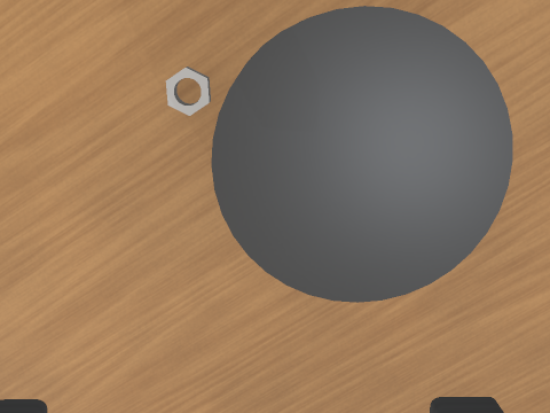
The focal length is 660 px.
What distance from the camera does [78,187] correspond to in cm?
16.1

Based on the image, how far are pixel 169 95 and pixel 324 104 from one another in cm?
4.1

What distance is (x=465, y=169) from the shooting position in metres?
0.133

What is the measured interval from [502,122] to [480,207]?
17 mm

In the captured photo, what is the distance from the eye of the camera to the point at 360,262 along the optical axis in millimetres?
137

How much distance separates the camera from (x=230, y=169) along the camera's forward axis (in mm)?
132

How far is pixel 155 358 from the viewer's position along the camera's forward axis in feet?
0.567

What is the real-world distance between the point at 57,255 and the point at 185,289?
0.034 meters

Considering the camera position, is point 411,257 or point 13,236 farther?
point 13,236

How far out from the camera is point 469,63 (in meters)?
0.128

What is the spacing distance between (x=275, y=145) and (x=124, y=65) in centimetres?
4.7

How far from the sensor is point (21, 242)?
0.539ft

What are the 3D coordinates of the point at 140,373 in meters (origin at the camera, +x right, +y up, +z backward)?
(-0.036, -0.044, -0.174)

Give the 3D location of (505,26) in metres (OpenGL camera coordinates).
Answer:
(0.053, 0.041, -0.153)

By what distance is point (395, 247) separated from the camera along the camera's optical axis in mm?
136
